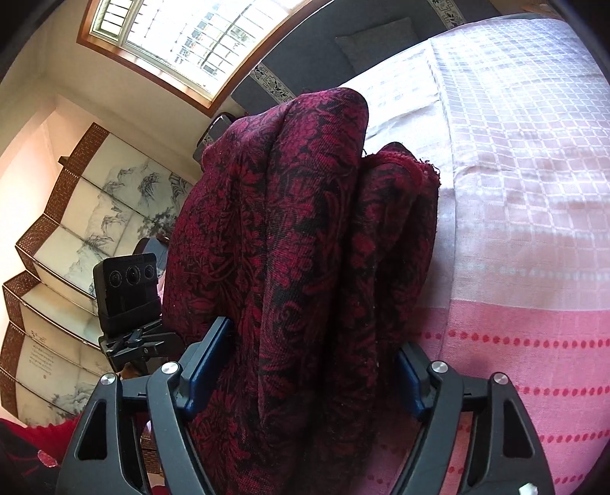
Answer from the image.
1. Find the distance between the surface at (341, 309) and the surface at (302, 56). (in inches) No need to be exact. Reply in plain English.
Best guess: 52 in.
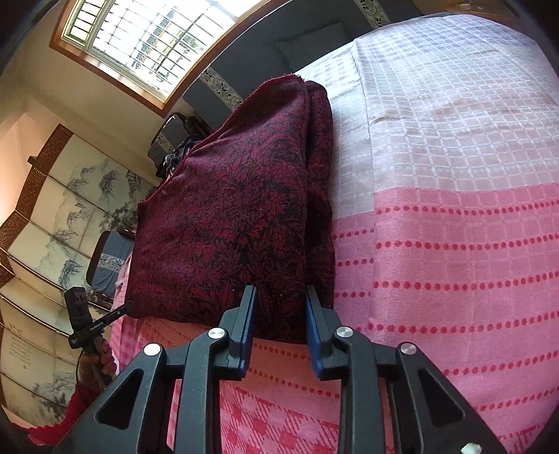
2. Find the distance between the surface at (149, 334) and the surface at (235, 348). (in inches) No need to be exact. Reply in plain English.
Best guess: 14 in.
